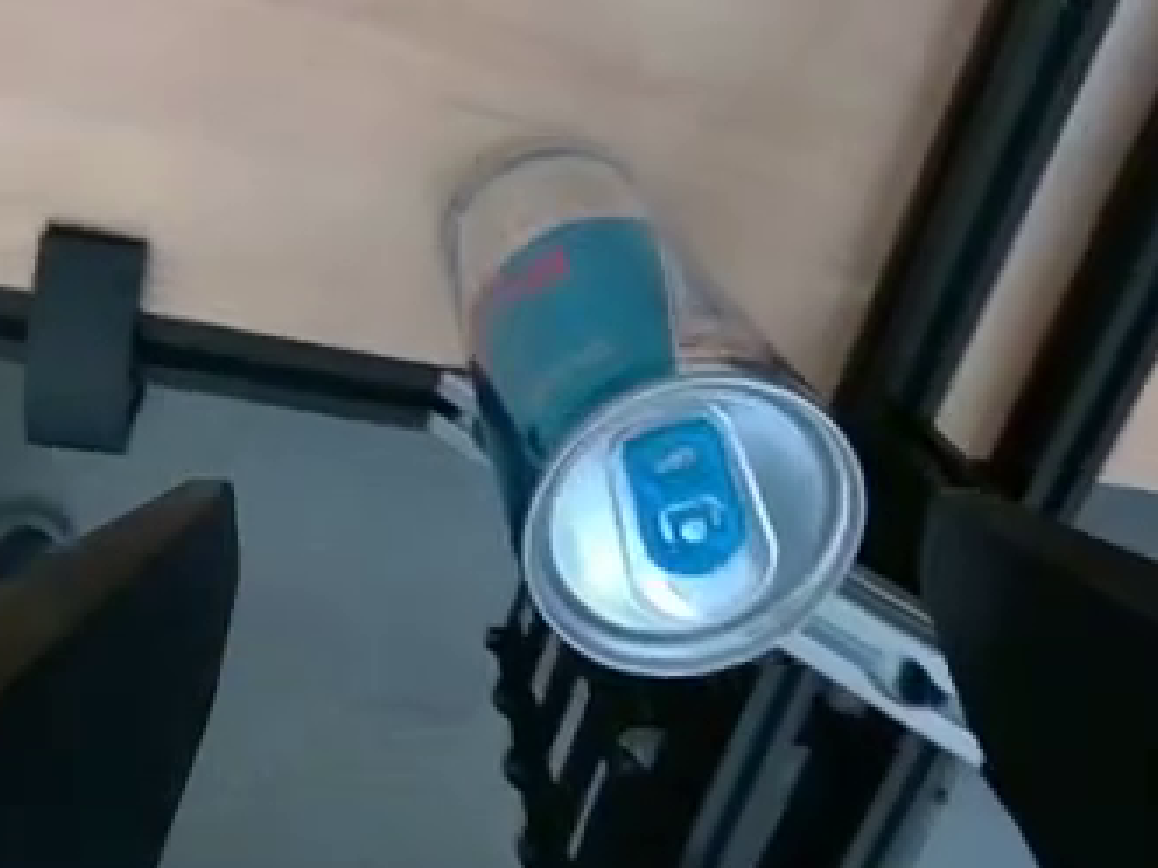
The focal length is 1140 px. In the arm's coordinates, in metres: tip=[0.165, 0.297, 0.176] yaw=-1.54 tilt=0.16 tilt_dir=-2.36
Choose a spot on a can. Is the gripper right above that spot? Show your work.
Can: pixel (669, 453)
Going straight down, the gripper lands at: (439, 51)
Error right in the picture ~ 0.023 m
Error up in the picture ~ -0.026 m
Picture right, in the arm's axes = (cos(yaw), sin(yaw)) = (cos(-1.54), sin(-1.54)) = (0.031, -1.000)
Picture up, in the arm's axes = (-sin(yaw), cos(yaw)) = (1.000, 0.031)
Move = error right * picture right + error up * picture up = 0.023 * (0.031, -1.000) + (-0.026) * (1.000, 0.031) = (-0.025, -0.024) m
New position = tip + move = (0.165, 0.297) + (-0.025, -0.024) = (0.140, 0.273) m
Length of the move = sqrt((-0.025)**2 + (-0.024)**2) = 0.035 m
Lined up (within 0.02 m)? 0.035 >= 0.02, so no
